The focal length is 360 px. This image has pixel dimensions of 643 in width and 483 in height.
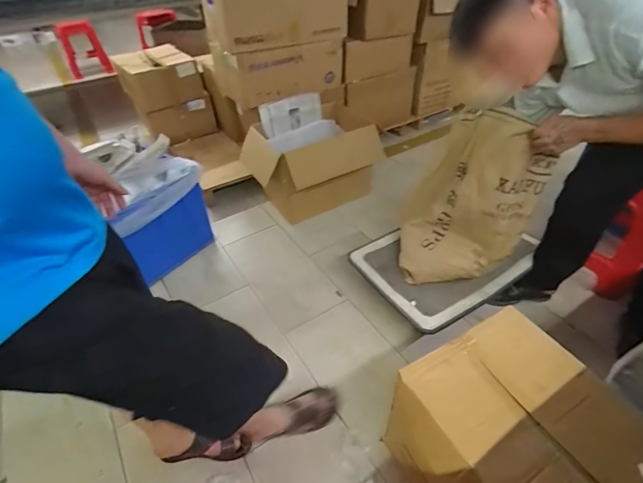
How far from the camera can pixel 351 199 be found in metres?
1.970

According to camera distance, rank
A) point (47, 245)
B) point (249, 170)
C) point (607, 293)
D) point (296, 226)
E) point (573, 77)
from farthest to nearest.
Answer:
point (249, 170) → point (296, 226) → point (607, 293) → point (573, 77) → point (47, 245)

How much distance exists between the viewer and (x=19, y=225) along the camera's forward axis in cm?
39.4

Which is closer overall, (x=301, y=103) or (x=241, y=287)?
(x=241, y=287)

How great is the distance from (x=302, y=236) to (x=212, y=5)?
4.178ft

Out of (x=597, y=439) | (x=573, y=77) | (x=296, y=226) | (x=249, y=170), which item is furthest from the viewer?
(x=249, y=170)

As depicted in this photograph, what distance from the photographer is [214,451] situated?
103.0 cm

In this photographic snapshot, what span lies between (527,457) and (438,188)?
87.5 cm

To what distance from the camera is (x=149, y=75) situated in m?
2.064

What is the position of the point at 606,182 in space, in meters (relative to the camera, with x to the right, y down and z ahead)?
(0.899, -0.186, 1.148)

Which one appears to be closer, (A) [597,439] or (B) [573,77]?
(A) [597,439]

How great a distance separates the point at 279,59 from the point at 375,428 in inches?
66.00

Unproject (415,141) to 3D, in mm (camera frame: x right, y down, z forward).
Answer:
(649, -687, 2512)

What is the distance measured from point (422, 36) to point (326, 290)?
1796mm

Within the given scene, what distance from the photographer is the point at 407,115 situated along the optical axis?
2.577 m

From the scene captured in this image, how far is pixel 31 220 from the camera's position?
40.6cm

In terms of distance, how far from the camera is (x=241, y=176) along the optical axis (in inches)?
79.63

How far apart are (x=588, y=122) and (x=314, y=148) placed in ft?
3.464

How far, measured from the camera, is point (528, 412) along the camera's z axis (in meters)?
0.757

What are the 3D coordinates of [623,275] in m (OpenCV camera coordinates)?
(1.132, 0.128, 1.366)

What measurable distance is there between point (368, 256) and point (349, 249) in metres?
0.182

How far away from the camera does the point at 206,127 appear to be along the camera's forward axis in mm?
2428
